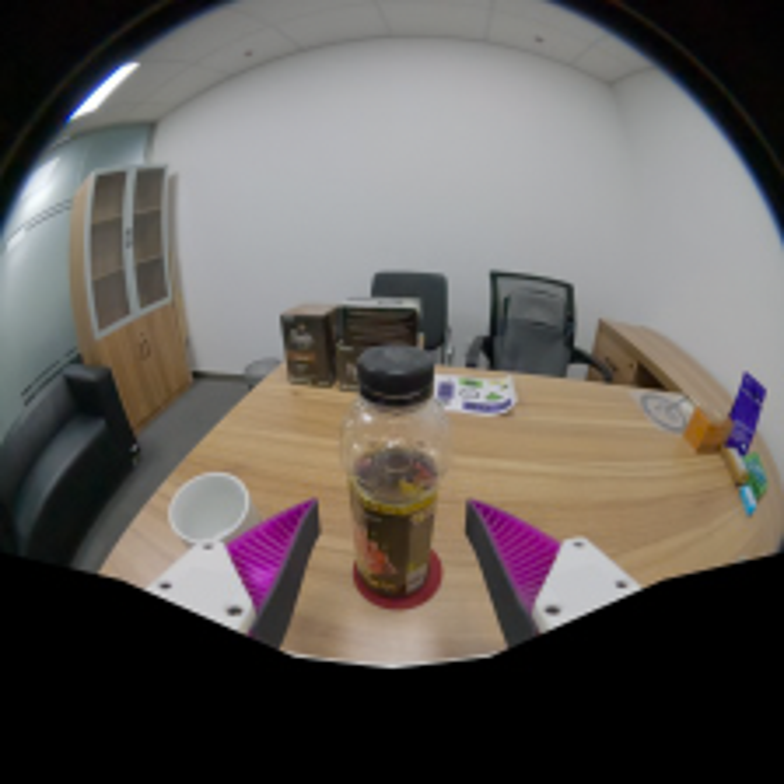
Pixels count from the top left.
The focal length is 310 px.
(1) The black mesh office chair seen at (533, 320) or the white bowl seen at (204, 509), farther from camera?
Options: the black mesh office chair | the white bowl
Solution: the black mesh office chair
